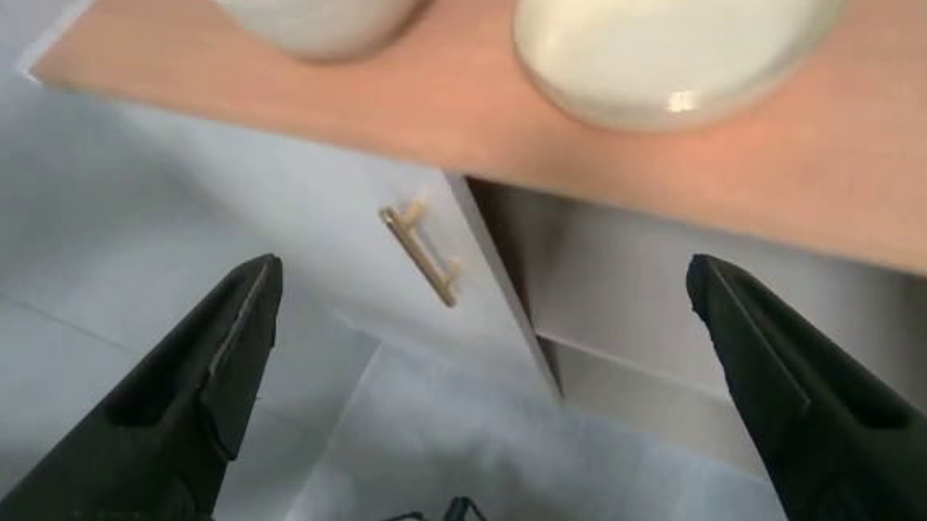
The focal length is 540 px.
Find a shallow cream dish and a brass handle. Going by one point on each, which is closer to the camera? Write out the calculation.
Shallow cream dish: at (671, 51), depth ≈ 25.7 cm
Brass handle: at (424, 263), depth ≈ 42.8 cm
Depths: 25.7 < 42.8
Answer: shallow cream dish
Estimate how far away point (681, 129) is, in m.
0.232
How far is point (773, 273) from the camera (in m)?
0.550
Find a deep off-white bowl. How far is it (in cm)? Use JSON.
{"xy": [322, 17], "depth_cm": 28.2}
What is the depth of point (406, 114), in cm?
28.4
